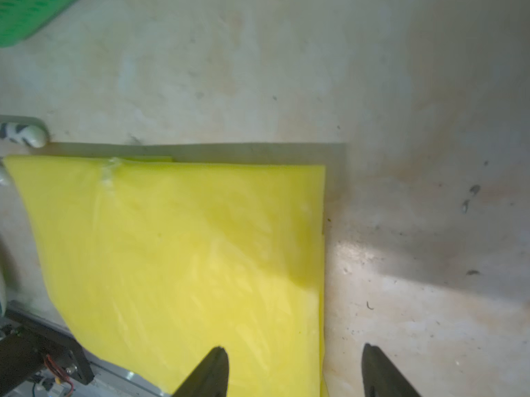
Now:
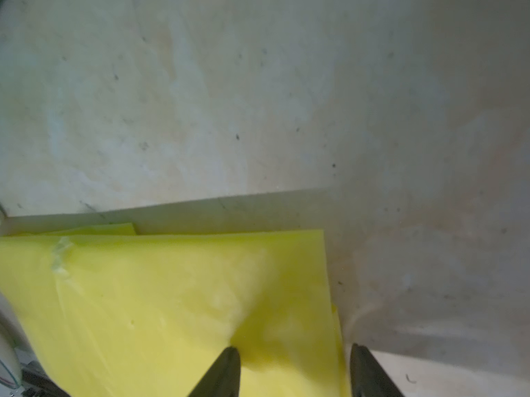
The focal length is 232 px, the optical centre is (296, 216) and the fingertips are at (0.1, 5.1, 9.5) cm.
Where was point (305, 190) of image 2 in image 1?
[315, 143]
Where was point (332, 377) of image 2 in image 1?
[315, 286]
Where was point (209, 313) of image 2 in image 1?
[228, 227]
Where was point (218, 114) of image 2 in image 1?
[263, 79]
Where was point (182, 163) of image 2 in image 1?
[227, 112]
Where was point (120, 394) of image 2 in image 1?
[123, 311]
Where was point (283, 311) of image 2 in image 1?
[285, 227]
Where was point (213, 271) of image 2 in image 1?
[240, 191]
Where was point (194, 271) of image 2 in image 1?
[225, 190]
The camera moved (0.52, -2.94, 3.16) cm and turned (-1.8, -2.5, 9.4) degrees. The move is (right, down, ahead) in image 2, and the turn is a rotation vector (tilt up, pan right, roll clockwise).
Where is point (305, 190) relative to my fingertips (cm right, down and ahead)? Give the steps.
Match in image 1: (315, 143)
Lens distortion: small
With the camera's turn undone = (315, 143) rotated by (1.8, 2.5, -9.4) degrees = (312, 132)
Shift in y = 132 - 190 = -58 px
Pixels from centre = 132 - 216 = -84 px
Depth = (focal length * move down - pixels from centre * move ahead) / shift = (232 * (-2.94) - (-84) * 3.16) / (-58) = (-682.08 - (-265.44)) / (-58) = -416.64 / (-58) = 7.2 cm
Right of the camera = (x - centre x) * depth / focal length = (305 - 296) * 7.2 / 232 = 0.3 cm
Down from the camera = (y - centre y) * depth / focal length = (190 - 216) * 7.2 / 232 = -0.8 cm
From the fingertips = (right, down, depth) - fingertips = (0.3, -0.8, 7.2) - (0.1, 5.1, 9.5) = (0.2, -5.9, -2.3) cm
Between the fingers? no
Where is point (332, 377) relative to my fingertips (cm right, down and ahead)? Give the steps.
Match in image 1: (315, 286)
Lens distortion: small
With the camera's turn undone = (315, 286) rotated by (1.8, 2.5, -9.4) degrees = (336, 274)
Shift in y = 274 - 377 = -103 px
Pixels from centre = 274 - 216 = 58 px
Depth = (focal length * move down - pixels from centre * move ahead) / shift = (232 * (-2.94) - 58 * 3.16) / (-103) = (-682.08 - 183.28) / (-103) = -865.36 / (-103) = 8.4 cm
Right of the camera ≈ 1.3 cm
Down from the camera ≈ 5.4 cm
From the fingertips = (right, down, depth) - fingertips = (1.3, 5.4, 8.4) - (0.1, 5.1, 9.5) = (1.2, 0.3, -1.1) cm
Between the fingers? yes
